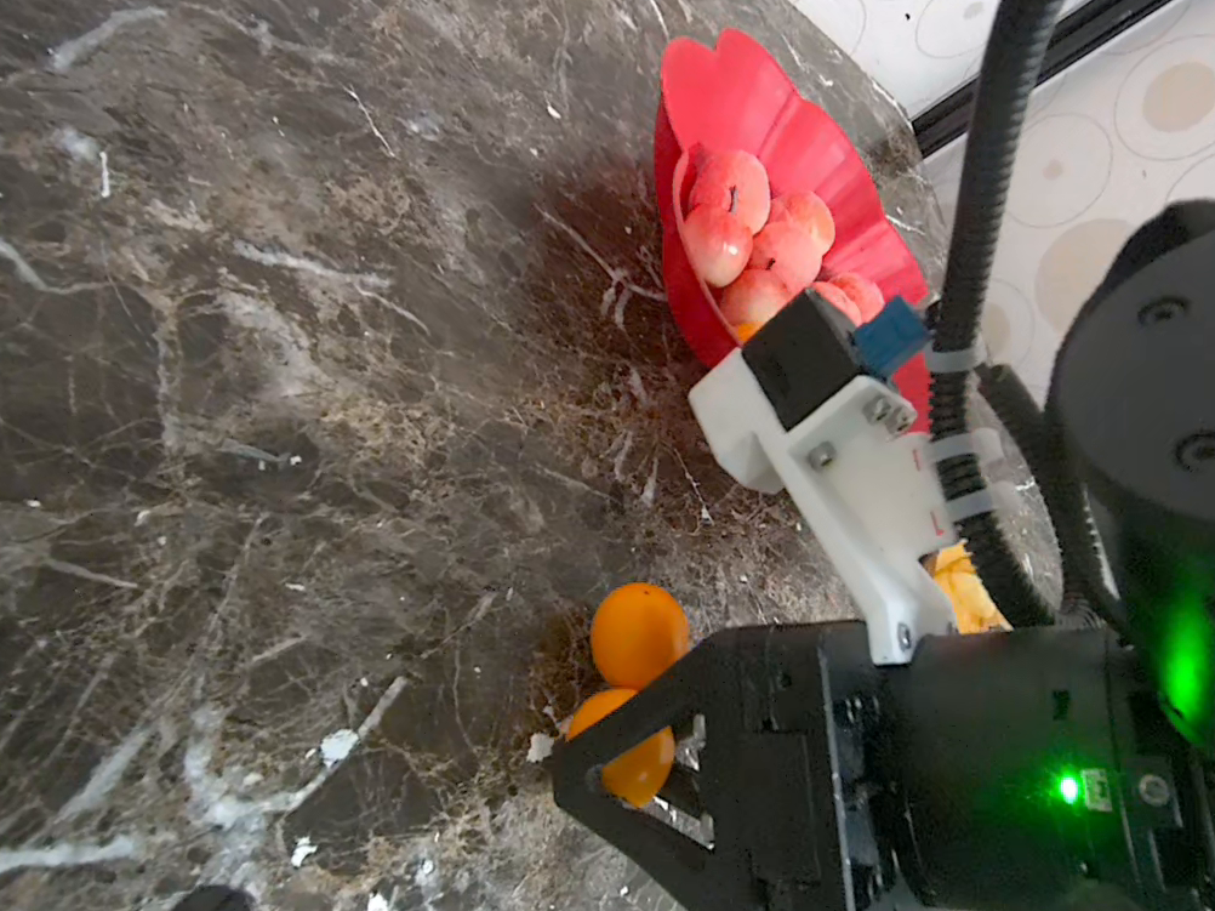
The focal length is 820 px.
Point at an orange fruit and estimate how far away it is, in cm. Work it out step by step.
Position in the image: (640, 636)
Opposite edges: (597, 667), (675, 600)
Apparent size = sqrt((675 - 597)**2 + (667 - 600)**2) = 103 px
Physical size ~ 3.1 cm
Distance from the camera = focal length * physical size / apparent size = 820 * 3.1 / 103 = 24.7 cm
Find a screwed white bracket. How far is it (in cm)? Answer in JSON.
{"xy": [850, 463], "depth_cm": 21.3}
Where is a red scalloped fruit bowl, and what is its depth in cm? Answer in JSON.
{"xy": [729, 95], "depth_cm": 41.5}
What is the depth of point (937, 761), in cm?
17.0
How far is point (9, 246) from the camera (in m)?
0.184
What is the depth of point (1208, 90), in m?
0.727
